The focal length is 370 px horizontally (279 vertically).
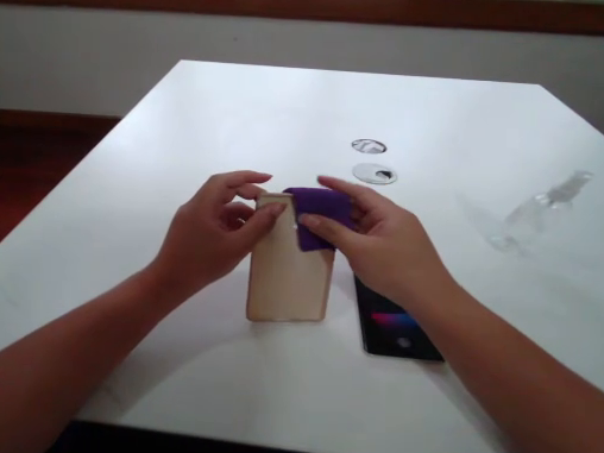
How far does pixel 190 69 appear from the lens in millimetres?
871

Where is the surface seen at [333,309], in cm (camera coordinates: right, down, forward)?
(2.8, 11.0, 38.9)

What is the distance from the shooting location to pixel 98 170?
1.712 feet

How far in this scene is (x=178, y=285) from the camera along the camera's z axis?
0.294 meters

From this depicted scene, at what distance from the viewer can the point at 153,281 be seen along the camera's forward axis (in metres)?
0.283

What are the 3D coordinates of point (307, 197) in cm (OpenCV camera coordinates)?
(0.2, -3.4, 32.5)

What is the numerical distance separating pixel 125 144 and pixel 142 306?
0.437 metres

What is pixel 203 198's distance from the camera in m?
0.286

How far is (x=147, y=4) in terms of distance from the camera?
1.493m

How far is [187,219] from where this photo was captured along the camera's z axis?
0.287 meters

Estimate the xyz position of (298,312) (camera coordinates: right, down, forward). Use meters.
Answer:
(-0.007, 0.111, 0.371)

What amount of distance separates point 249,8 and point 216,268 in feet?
6.463

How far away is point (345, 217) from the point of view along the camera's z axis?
13.24 inches

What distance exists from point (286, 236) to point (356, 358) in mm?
159

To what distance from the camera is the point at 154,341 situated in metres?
0.310
